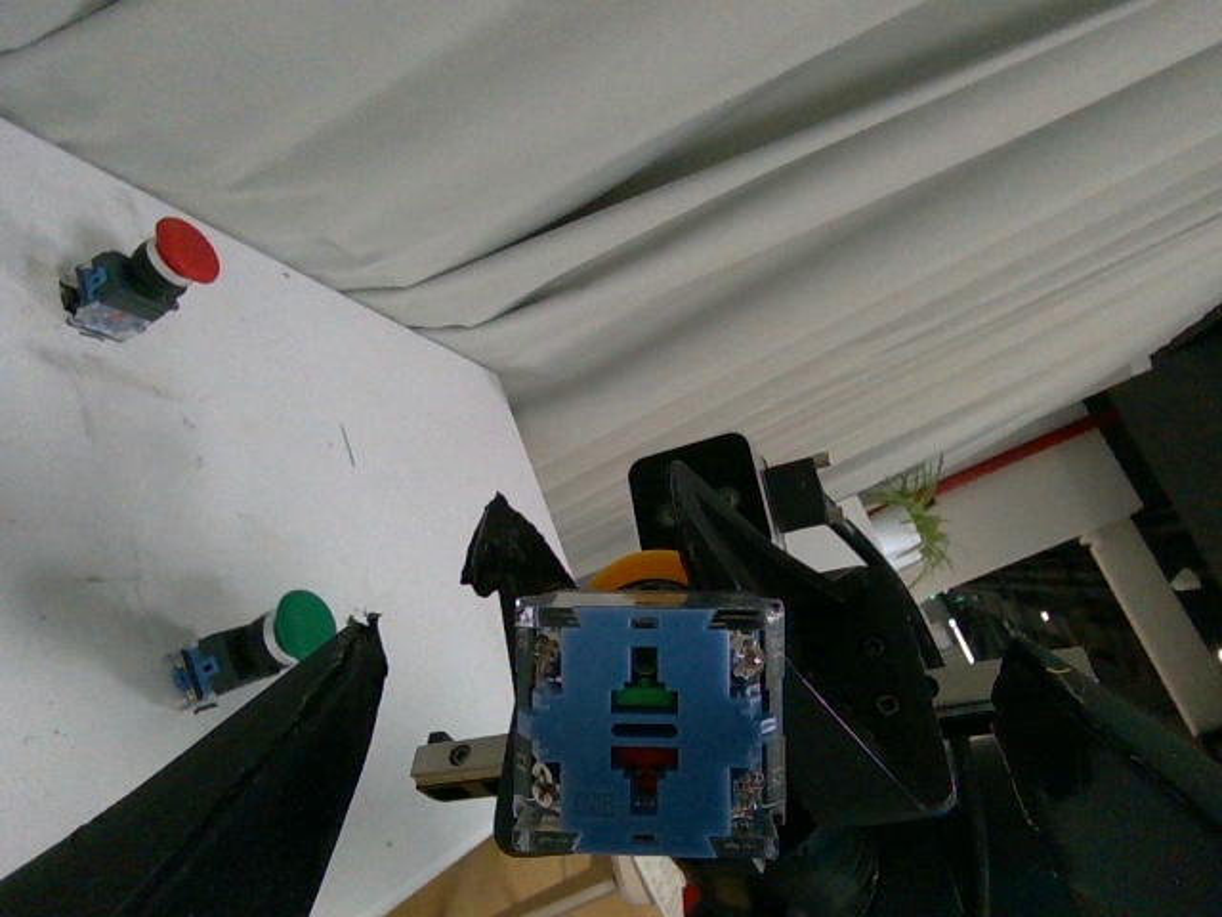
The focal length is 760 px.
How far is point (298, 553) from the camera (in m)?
0.493
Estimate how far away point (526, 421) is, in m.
1.025
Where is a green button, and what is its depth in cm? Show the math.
Location: (302, 625)
Edges: (280, 644), (321, 602)
Size in the image = √((321 − 280)² + (644 − 602)²) = 59 px
Real size ≈ 2.9 cm
Depth = focal length × real size ÷ size in the image = 760 × 2.9 ÷ 59 = 37.4 cm
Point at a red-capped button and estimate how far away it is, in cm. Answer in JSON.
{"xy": [184, 249], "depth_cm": 39.8}
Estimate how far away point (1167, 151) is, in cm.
87.0
